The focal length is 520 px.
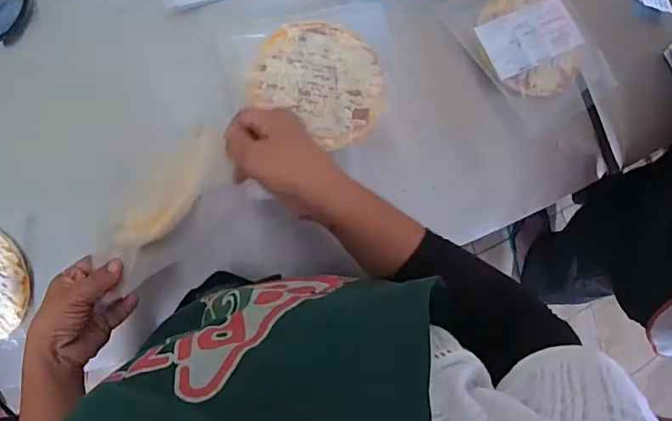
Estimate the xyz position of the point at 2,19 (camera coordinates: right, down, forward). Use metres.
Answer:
(-0.433, -0.247, 0.546)

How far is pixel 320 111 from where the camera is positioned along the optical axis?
560 mm

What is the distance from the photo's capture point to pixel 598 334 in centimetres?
137.2

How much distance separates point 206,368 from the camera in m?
0.266

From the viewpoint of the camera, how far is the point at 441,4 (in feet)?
2.056

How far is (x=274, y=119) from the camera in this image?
1.356 ft

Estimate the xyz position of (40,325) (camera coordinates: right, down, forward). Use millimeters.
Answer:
(-252, 107, 394)

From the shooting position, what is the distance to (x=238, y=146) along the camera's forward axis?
405 millimetres

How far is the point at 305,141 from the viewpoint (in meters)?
0.410

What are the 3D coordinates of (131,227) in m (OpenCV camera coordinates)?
(-0.184, 0.018, 0.447)

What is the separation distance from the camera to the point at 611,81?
633mm

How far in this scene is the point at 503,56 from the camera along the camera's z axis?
0.608 meters
